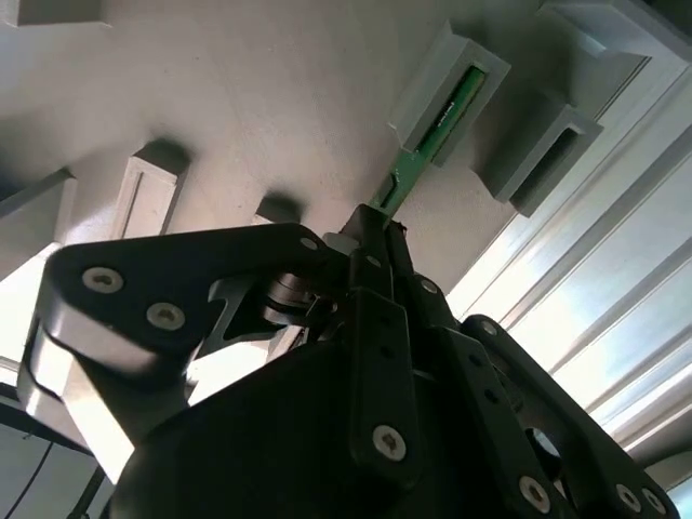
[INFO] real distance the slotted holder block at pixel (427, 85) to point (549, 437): 4.2 inches.
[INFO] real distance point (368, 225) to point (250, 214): 2.1 inches.
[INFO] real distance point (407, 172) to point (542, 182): 1.7 inches.
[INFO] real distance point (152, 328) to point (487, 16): 5.2 inches.
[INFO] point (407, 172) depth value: 5.7 inches.
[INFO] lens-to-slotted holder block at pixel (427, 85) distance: 5.4 inches.
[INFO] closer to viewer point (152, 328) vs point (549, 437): Point (152, 328).
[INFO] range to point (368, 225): 5.7 inches.
